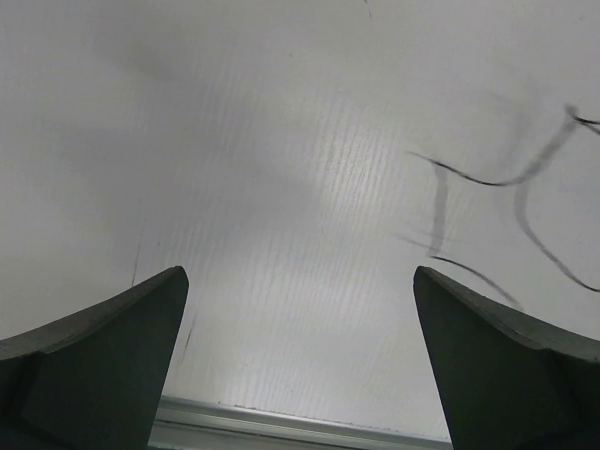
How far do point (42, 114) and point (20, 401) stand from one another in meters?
0.197

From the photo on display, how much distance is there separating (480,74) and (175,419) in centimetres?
30.8

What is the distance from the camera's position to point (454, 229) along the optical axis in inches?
10.18

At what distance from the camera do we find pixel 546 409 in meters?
0.067

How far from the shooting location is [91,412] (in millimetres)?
82

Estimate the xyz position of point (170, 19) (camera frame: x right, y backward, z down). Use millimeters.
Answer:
(-70, -206, -109)

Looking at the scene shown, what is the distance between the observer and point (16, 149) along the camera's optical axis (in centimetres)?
21.3

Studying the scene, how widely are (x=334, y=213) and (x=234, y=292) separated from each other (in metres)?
0.082

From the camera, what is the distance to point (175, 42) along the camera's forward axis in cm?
21.0

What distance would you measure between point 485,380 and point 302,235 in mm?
165

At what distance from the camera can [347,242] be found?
252 mm

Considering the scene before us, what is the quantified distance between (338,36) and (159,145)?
11.9 cm

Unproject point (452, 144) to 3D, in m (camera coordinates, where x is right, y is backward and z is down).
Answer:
(0.094, -0.243, -0.050)

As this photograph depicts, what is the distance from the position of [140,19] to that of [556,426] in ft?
0.780

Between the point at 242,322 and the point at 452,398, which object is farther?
the point at 242,322

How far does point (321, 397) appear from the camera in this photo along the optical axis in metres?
0.282

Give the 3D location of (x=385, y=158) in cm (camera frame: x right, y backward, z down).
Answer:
(5.1, -24.0, -4.0)

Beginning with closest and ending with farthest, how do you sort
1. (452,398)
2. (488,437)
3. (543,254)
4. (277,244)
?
(488,437)
(452,398)
(277,244)
(543,254)

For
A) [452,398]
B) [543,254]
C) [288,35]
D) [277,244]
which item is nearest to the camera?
[452,398]

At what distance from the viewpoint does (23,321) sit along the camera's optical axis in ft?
0.790

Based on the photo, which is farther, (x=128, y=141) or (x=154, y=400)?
(x=128, y=141)

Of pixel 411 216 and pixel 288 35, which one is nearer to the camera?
pixel 288 35

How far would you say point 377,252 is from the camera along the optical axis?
0.256 m
